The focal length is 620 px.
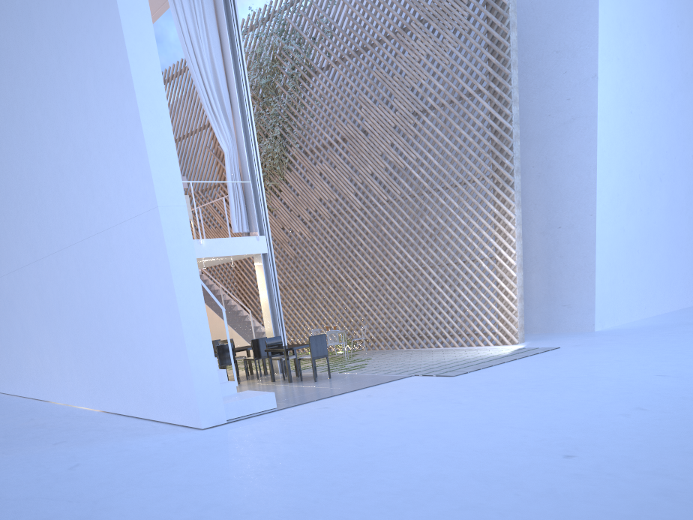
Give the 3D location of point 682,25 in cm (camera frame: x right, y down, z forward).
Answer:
(381, -245, 855)

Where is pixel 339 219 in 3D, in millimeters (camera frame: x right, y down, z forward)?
(-92, -459, 8596)

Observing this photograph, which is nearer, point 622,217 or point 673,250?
point 622,217

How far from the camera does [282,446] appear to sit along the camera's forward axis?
10.9 feet

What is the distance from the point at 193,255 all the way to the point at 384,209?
160 inches

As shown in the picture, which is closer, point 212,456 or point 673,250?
point 212,456

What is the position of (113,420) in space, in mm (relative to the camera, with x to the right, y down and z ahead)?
(-1924, 1239, 4988)

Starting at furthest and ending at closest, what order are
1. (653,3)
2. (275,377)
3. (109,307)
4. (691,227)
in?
(691,227) → (653,3) → (275,377) → (109,307)

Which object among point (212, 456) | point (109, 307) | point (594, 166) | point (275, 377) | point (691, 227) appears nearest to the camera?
point (212, 456)

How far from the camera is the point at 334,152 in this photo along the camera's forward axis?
852 cm

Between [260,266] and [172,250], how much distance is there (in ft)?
8.86

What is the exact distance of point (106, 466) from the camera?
11.0 feet

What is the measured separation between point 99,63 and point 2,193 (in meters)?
2.89

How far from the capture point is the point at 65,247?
556 centimetres

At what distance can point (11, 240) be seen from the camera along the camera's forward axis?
6749 millimetres

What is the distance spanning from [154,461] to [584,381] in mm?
2849

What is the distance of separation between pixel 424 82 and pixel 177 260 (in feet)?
14.0

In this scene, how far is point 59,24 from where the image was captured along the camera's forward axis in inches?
192

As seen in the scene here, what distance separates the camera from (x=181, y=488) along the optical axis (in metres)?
2.69

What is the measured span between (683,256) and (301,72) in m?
5.33

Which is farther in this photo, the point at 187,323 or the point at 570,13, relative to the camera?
the point at 570,13

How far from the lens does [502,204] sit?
274 inches

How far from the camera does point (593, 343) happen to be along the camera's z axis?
6180 mm
